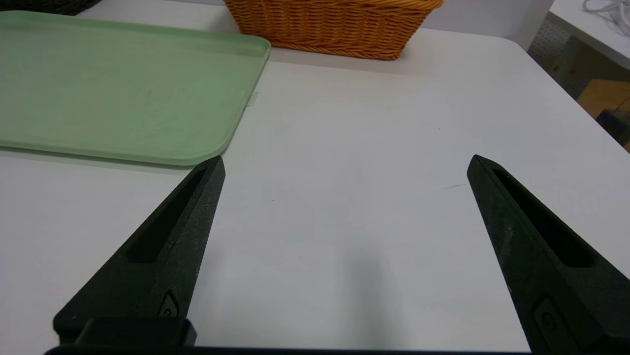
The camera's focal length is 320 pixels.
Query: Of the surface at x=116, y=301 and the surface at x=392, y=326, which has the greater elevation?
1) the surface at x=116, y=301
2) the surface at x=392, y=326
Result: 1
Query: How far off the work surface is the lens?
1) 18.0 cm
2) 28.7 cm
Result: 1
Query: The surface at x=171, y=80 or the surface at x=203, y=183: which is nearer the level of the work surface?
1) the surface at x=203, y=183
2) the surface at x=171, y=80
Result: 2
